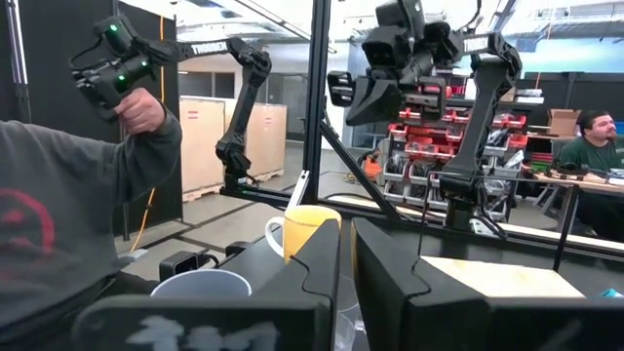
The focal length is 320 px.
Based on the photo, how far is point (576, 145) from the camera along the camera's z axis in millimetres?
2235

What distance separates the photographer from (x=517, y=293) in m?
0.40

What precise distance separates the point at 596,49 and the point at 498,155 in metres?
3.01

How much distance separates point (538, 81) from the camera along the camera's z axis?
379.0cm

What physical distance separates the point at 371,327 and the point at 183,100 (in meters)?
3.40

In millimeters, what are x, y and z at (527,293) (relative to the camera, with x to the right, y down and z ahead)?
(275, 151, 402)

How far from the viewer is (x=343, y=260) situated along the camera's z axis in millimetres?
560

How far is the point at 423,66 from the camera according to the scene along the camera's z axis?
1.557 feet

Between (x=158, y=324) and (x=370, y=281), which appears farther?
(x=370, y=281)

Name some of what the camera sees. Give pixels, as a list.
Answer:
- person (69, 214)

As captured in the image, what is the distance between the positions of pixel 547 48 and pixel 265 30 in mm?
3908

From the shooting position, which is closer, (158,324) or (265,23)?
(158,324)

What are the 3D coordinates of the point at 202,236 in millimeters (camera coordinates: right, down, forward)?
(-949, 510, 2691)

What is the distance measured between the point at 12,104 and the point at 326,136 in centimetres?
192.1

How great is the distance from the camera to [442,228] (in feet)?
2.31

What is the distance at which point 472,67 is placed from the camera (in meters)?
0.70

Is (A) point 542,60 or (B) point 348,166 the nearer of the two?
(B) point 348,166

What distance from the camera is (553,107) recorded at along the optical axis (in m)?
3.69
